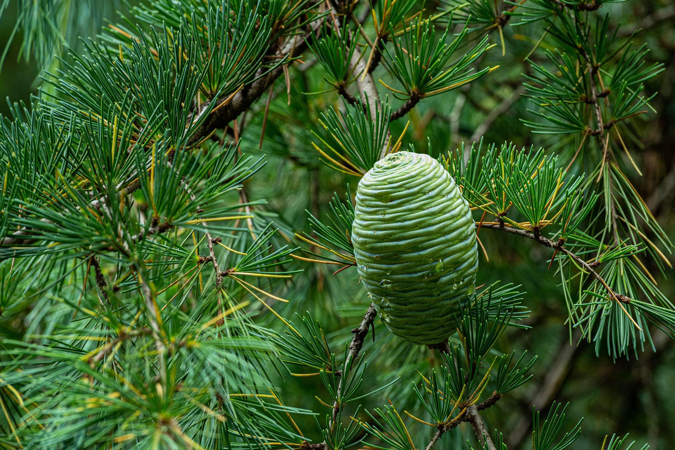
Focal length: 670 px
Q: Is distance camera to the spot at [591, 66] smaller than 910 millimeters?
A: Yep.
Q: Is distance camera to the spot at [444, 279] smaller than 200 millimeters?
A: Nope.
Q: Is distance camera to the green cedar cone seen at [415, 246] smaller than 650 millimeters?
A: Yep.
